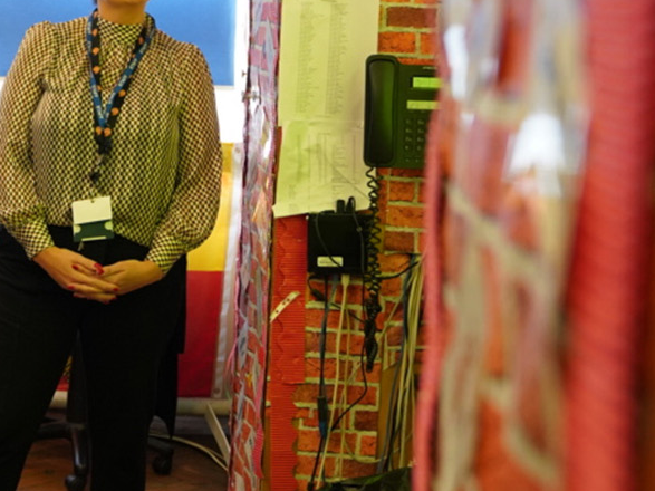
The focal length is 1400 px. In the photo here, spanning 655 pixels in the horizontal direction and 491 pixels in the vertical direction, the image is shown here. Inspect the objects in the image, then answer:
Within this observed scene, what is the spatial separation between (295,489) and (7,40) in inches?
114

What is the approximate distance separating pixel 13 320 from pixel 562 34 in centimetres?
262

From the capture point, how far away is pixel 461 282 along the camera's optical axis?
651 millimetres

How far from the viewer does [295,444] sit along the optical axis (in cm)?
298

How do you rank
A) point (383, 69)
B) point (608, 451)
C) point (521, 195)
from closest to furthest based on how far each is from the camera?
1. point (608, 451)
2. point (521, 195)
3. point (383, 69)

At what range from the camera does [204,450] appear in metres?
5.02

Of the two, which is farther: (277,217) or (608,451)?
(277,217)

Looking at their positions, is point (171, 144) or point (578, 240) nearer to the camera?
point (578, 240)

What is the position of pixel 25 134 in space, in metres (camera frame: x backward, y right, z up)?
(-3.02, -0.64, 0.23)

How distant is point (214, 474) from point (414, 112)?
91.6 inches

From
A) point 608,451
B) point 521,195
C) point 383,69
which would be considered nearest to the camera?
point 608,451

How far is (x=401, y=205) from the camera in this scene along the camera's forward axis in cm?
289

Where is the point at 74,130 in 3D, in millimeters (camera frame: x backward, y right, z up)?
(-2969, -527, 241)

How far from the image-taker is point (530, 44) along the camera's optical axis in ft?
1.74

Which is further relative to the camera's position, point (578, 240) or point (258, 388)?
point (258, 388)

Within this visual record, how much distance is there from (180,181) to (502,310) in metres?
2.58

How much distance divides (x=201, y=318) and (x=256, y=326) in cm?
192

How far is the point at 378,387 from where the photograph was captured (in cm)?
295

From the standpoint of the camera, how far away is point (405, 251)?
2906mm

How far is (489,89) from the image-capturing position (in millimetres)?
592

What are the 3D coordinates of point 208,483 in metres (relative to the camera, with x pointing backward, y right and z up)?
(-4.71, -0.40, -0.80)

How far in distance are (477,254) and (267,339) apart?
2.41 metres

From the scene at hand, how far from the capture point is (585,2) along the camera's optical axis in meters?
0.46
